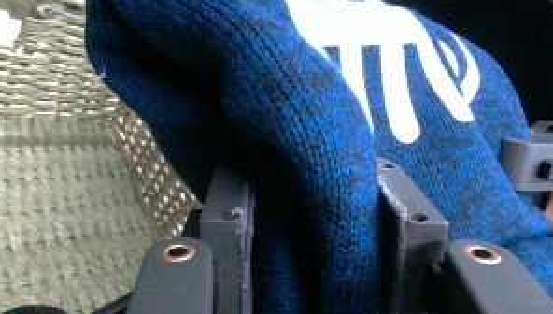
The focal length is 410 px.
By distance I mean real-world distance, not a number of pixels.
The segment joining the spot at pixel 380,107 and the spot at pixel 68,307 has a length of 228 mm.
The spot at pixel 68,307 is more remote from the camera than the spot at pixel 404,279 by 175 mm.
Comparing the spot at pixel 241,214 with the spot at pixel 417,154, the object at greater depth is the spot at pixel 417,154.
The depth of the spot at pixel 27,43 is 272 mm.
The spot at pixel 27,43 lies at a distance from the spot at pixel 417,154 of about 264 mm.
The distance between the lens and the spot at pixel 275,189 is 93 mm.
